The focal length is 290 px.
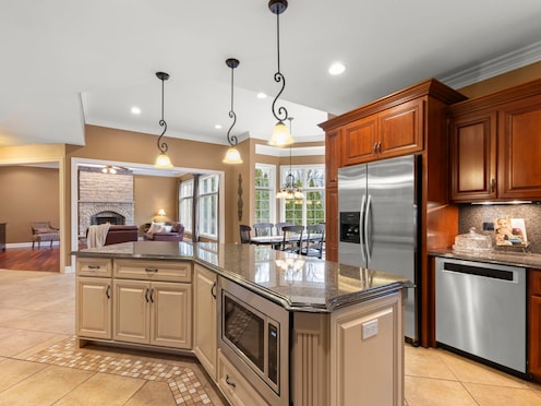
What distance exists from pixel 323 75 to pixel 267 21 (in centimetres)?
106

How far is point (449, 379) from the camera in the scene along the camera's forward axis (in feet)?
7.18

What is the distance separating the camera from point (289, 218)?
7799mm

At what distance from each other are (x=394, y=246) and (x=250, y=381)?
1.95 meters

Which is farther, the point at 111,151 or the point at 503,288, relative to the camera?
the point at 111,151

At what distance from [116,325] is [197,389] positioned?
37.4 inches

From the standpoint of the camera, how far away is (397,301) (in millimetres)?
1495

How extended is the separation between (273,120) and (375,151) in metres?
3.43

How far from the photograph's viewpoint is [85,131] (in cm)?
579

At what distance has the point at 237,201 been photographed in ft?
23.9

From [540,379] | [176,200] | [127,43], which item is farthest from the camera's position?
[176,200]

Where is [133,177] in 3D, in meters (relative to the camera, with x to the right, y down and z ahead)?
(-5.13, -0.94, 10.84)

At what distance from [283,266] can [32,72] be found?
3.34 meters

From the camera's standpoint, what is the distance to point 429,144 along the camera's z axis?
2728 millimetres

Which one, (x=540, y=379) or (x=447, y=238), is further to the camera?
(x=447, y=238)

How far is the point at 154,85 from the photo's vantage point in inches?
163

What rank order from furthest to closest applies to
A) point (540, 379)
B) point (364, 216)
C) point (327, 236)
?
1. point (327, 236)
2. point (364, 216)
3. point (540, 379)

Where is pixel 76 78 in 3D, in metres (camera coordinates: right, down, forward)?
(-2.14, -1.37, 3.22)

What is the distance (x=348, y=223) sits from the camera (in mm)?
3269

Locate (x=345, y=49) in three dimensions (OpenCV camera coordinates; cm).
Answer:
(66, -136, 268)

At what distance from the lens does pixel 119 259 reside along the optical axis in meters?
2.43

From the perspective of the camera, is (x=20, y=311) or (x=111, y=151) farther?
(x=111, y=151)

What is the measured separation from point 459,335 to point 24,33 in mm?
4396
